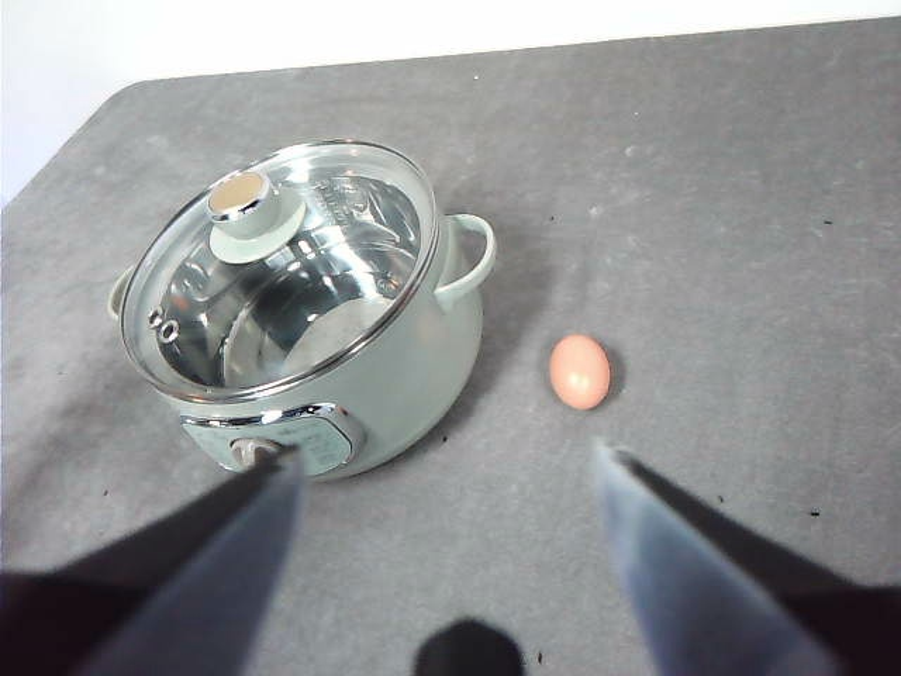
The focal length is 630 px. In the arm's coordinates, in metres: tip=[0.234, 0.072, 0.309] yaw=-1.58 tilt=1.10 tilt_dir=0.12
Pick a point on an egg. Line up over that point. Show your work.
Egg: pixel (582, 369)
Where the gripper would land: below the image
Error right in the image ≈ 0.026 m
Error up in the image ≈ 0.203 m
Image right, in the arm's axes = (cos(yaw), sin(yaw)) = (cos(-1.58), sin(-1.58)) = (-0.009, -1.000)
Image up, in the arm's axes = (-sin(yaw), cos(yaw)) = (1.000, -0.009)
Move = error right * image right + error up * image up = 0.026 * (-0.009, -1.000) + 0.203 * (1.000, -0.009) = (0.203, -0.028) m
Goal = tip + move = (0.234, 0.072) + (0.203, -0.028) = (0.437, 0.044) m
Distance to move = sqrt(0.203^2 + (-0.028)^2) = 0.205 m
Already lined up (within 0.02 m)? 0.205 >= 0.02, so no
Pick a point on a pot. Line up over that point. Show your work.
Pot: pixel (416, 358)
Where the gripper would land: below the image
Error right in the image ≈ -0.079 m
Error up in the image ≈ 0.191 m
Image right, in the arm's axes = (cos(yaw), sin(yaw)) = (cos(-1.58), sin(-1.58)) = (-0.009, -1.000)
Image up, in the arm's axes = (-sin(yaw), cos(yaw)) = (1.000, -0.009)
Move = error right * image right + error up * image up = -0.079 * (-0.009, -1.000) + 0.191 * (1.000, -0.009) = (0.192, 0.077) m
Goal = tip + move = (0.234, 0.072) + (0.192, 0.077) = (0.426, 0.149) m
Distance to move = sqrt(0.192^2 + 0.077^2) = 0.207 m
Already lined up (within 0.02 m)? 0.207 >= 0.02, so no
